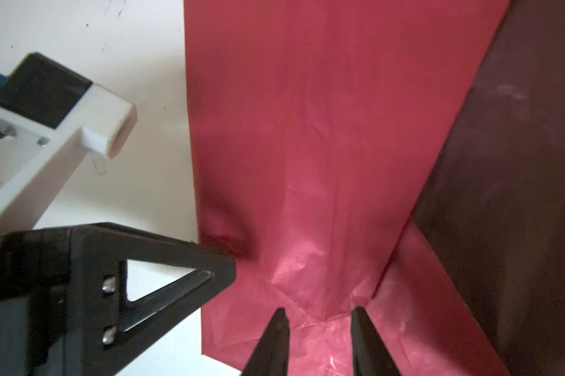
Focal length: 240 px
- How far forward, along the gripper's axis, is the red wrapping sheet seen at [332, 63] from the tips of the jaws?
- 14.1 cm.
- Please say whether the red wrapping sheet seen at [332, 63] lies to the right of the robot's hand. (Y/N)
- Y.
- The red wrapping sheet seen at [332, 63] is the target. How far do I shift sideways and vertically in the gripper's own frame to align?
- Right 1.3 cm, up 8.0 cm.
